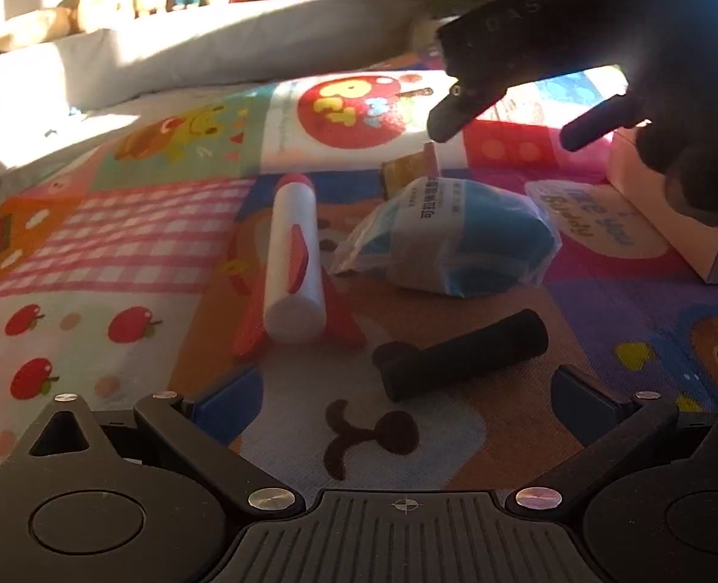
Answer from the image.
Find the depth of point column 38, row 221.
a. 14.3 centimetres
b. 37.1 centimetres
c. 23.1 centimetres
b

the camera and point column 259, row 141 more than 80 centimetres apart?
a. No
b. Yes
a

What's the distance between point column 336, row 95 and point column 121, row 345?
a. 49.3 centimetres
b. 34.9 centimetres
b

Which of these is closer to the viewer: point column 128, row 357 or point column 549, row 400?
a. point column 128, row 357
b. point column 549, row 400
b

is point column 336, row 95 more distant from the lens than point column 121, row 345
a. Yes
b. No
a

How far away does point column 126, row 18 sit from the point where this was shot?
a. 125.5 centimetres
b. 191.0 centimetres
a

